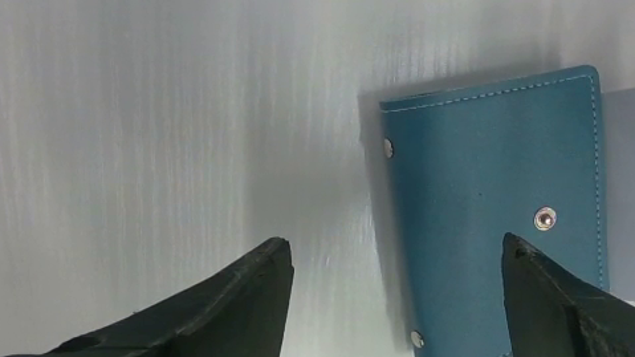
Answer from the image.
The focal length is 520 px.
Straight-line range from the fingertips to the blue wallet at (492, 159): 2 inches.
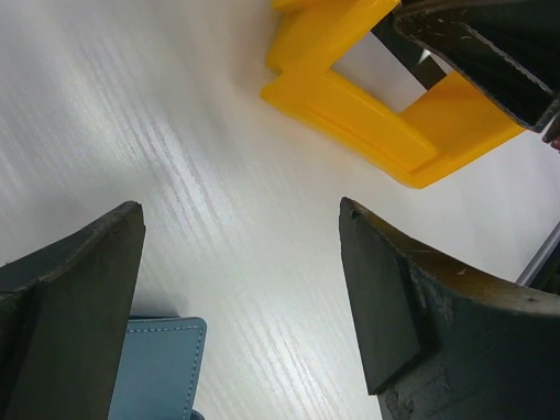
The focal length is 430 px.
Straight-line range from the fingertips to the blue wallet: 3 inches.
